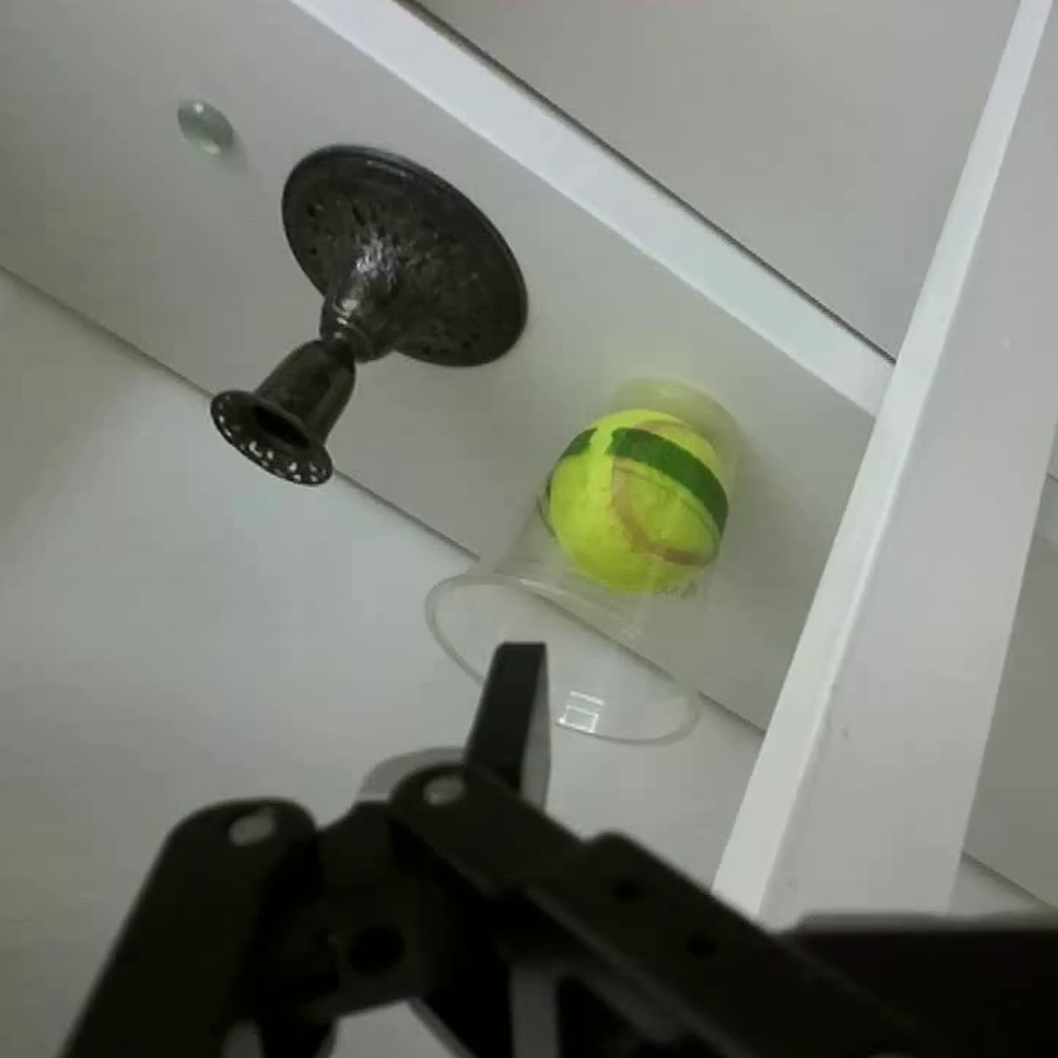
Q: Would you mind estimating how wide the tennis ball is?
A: Side to side, the width of the tennis ball is about 6.1 cm.
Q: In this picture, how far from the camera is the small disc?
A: The depth of the small disc is 35.4 cm.
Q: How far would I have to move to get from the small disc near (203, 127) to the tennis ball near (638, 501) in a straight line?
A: In the real scene, the small disc and the tennis ball are separated by 18.9 cm, point to point.
